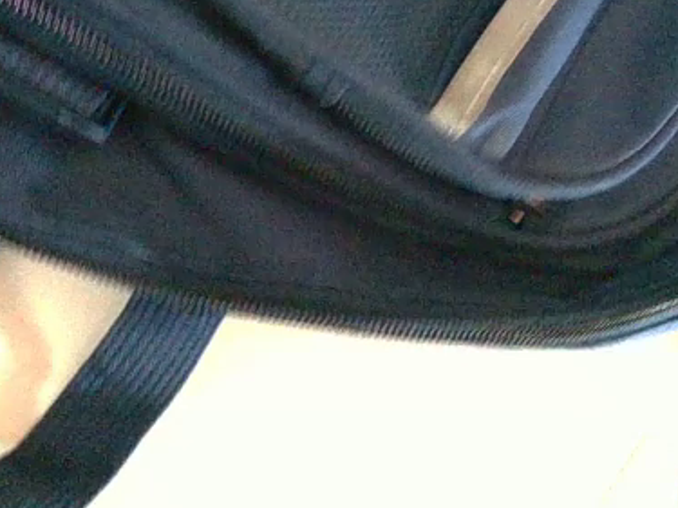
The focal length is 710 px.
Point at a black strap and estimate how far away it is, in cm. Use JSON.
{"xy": [37, 487], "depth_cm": 17.1}
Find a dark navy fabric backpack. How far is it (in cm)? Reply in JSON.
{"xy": [512, 58], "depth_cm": 16.2}
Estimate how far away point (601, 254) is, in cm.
18.7
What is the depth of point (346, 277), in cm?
16.0
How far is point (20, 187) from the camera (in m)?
0.141
